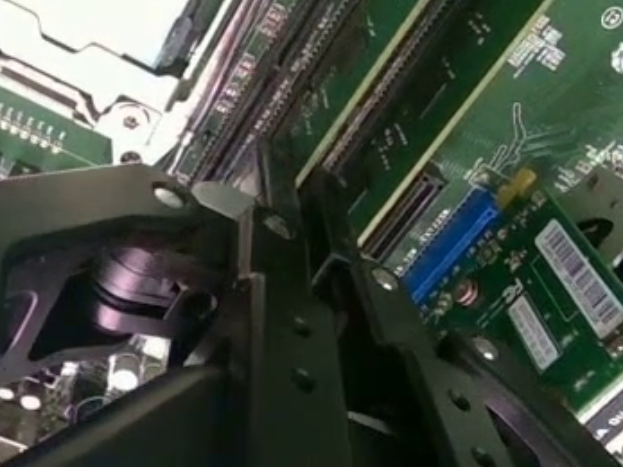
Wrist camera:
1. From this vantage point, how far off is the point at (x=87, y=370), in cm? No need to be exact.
Looks like 22 cm.
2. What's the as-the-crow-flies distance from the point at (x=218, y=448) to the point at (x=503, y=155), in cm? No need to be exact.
Roughly 13 cm in a straight line.
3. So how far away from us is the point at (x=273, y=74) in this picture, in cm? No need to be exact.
It's about 17 cm away.
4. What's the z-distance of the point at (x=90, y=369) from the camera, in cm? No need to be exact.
The depth is 22 cm.
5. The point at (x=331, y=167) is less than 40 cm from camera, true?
yes
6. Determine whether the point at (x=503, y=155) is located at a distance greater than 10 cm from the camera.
yes
